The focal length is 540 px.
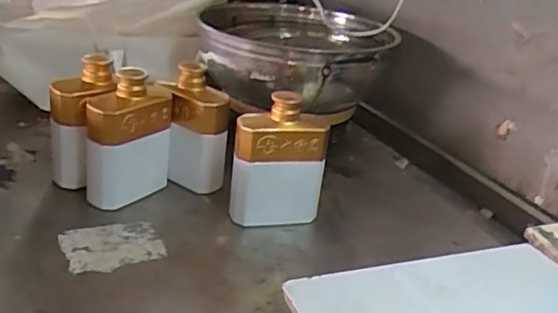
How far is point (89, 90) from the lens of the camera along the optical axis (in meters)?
0.684

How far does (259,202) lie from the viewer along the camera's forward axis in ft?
2.144

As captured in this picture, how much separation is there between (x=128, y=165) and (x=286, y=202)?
207 millimetres

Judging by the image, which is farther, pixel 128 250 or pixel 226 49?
pixel 226 49

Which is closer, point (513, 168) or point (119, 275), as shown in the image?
point (119, 275)

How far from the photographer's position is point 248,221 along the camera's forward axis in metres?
0.666

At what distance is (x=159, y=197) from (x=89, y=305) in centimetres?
19.9

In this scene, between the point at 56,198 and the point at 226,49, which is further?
the point at 226,49

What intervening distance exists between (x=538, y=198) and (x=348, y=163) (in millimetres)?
267

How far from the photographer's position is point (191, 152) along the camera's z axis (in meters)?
0.698

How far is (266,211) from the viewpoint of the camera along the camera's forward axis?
658mm

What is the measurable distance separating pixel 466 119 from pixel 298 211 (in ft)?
1.126

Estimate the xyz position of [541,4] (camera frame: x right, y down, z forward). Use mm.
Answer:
(321, -186, 657)

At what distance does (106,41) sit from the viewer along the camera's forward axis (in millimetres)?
981

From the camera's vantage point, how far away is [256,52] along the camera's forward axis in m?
0.754

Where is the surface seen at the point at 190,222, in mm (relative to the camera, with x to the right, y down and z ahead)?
(-110, 83, 670)

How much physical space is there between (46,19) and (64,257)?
0.553 metres

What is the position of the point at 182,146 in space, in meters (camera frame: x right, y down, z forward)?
(-0.124, -0.013, 0.693)

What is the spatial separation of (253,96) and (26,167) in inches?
13.37

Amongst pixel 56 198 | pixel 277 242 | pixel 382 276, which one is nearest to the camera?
pixel 382 276

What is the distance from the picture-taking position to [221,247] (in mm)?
632

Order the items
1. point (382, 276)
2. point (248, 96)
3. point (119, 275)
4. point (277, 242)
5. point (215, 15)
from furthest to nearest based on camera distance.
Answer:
point (215, 15) > point (248, 96) > point (277, 242) > point (119, 275) > point (382, 276)

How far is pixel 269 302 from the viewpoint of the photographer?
54.9 cm
